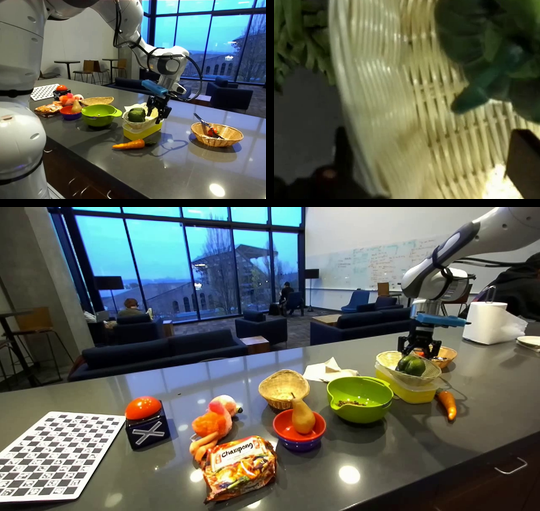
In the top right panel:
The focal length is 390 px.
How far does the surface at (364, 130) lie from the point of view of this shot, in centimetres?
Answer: 14.7 centimetres.
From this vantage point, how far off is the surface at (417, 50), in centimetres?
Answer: 21.1 centimetres.
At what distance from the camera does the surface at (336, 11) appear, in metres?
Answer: 0.139 metres.
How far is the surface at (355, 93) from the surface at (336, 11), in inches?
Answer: 1.2 inches.
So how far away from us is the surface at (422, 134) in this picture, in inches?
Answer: 8.3 inches.
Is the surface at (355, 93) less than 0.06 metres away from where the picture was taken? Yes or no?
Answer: No.
